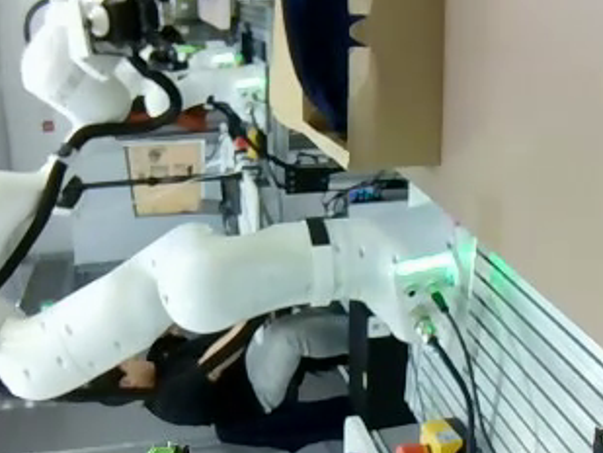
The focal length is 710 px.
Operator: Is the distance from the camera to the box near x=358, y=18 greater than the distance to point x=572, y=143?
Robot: yes
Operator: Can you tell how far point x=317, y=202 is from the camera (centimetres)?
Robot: approximately 272.8 cm
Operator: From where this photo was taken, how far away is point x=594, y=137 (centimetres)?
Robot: approximately 38.7 cm
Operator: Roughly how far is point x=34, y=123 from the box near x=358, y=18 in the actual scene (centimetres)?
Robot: approximately 545.9 cm
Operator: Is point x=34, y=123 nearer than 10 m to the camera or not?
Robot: yes
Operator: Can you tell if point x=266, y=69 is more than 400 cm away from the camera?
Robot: no
